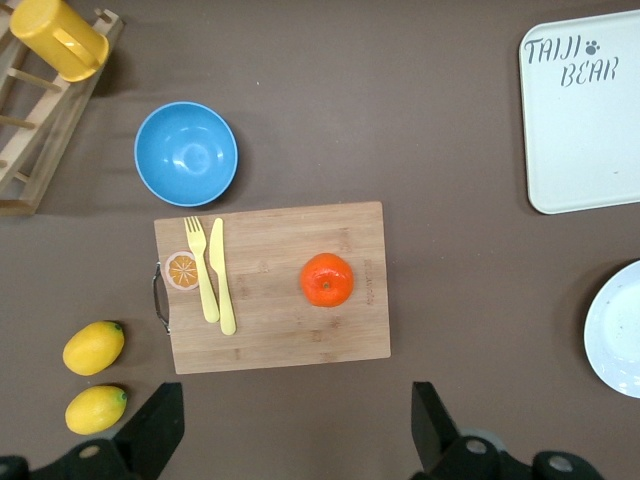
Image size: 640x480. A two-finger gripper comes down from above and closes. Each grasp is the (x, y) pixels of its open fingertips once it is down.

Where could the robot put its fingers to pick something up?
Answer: [[78, 323], [116, 368]]

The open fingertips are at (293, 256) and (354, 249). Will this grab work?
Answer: No

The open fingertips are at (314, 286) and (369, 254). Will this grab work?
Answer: No

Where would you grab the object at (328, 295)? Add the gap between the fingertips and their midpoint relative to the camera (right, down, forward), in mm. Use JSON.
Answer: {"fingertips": [[295, 281], [359, 275]], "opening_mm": 90, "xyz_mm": [6, 48, 541]}

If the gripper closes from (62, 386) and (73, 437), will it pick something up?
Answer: No

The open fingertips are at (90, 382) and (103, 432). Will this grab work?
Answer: Yes

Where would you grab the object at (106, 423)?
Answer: [[76, 386], [121, 426]]

